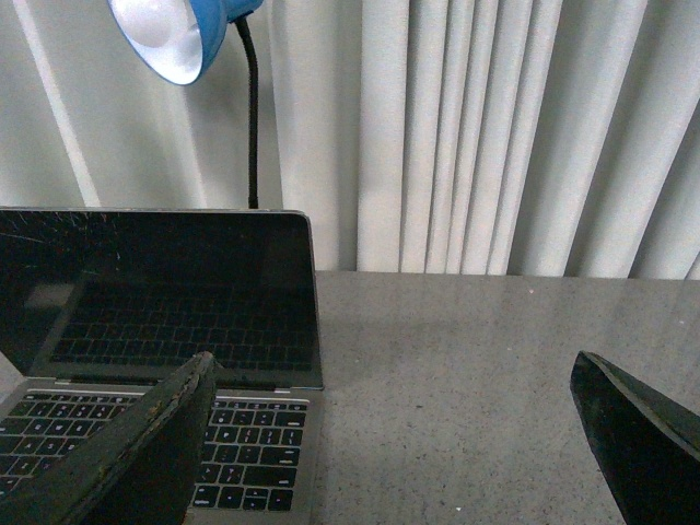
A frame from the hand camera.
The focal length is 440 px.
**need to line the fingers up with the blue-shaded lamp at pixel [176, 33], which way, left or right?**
left

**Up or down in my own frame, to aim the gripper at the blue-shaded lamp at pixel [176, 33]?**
up

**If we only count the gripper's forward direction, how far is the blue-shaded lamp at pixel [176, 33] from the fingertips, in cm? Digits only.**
32.5

